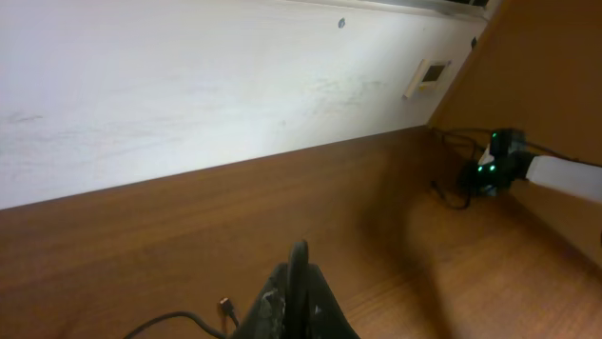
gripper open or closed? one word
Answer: Closed
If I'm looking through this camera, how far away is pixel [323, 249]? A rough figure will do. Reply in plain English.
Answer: Its depth is about 24 inches.
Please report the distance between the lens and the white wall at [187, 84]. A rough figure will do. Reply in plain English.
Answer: 21 inches.
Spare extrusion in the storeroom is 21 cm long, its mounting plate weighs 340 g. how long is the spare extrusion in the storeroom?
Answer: 21 cm
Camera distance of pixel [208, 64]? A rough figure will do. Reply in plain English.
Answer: 21 inches from the camera.
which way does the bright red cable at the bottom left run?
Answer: That cable is black, not red.
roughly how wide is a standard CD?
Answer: A standard CD is 12 cm in diameter.
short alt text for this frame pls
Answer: A brown surface with some cables on it, next to a white wall.
